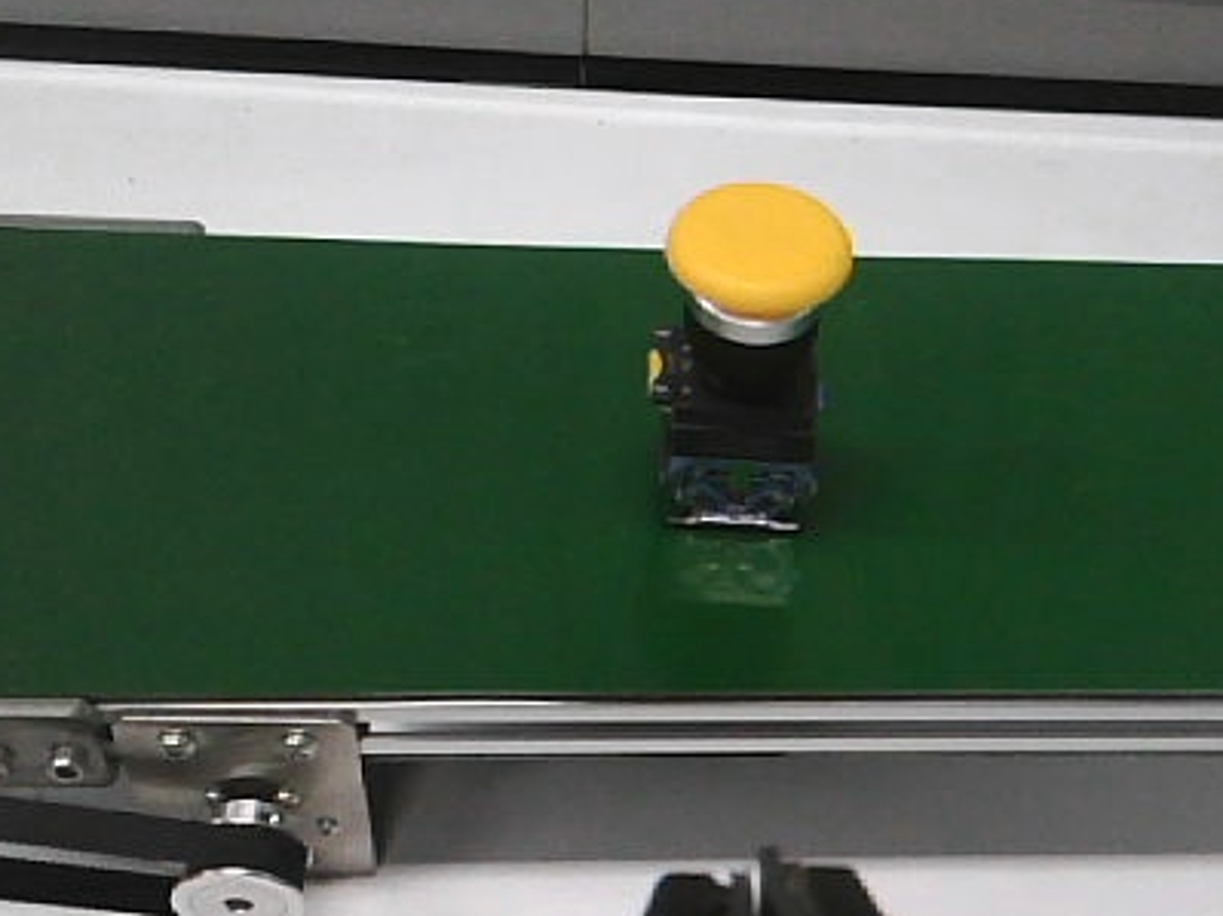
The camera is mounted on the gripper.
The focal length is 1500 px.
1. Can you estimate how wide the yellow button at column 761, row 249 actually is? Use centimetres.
That'd be about 3.7 centimetres.
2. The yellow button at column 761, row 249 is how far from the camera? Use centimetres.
Estimated at 30.0 centimetres.
